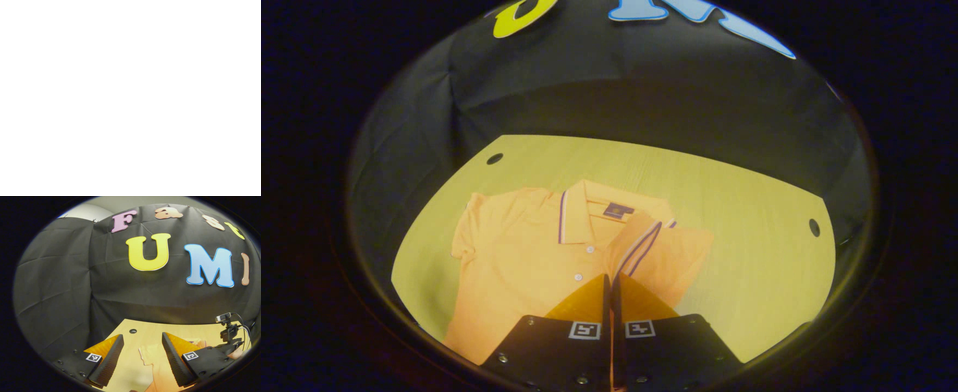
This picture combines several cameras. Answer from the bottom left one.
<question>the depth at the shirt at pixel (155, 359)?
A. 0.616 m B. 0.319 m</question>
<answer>B</answer>
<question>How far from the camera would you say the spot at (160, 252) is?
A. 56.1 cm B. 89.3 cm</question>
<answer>A</answer>
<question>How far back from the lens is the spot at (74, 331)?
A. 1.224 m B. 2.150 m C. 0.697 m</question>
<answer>C</answer>
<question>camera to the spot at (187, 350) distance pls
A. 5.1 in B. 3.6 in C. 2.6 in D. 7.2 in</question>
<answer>C</answer>
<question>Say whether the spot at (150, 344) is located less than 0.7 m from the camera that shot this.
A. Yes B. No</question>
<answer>A</answer>
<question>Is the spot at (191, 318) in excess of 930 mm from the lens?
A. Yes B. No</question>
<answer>B</answer>
